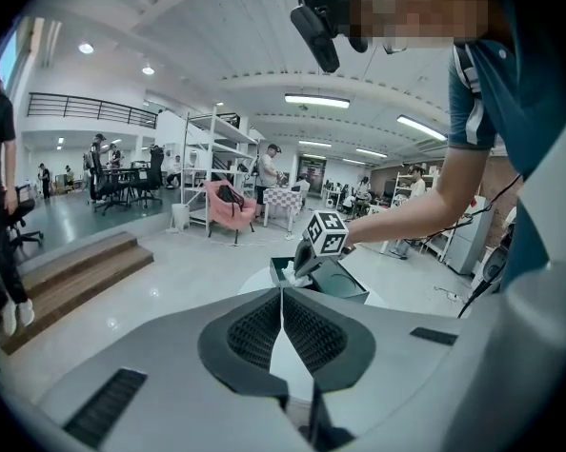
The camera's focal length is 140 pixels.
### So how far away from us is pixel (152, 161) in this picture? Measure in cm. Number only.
223.7

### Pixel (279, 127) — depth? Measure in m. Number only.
4.648

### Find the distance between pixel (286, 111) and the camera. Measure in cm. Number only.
359.0

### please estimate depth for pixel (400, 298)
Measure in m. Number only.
1.410

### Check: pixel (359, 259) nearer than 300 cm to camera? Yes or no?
Yes.

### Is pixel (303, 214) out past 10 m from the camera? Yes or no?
No.

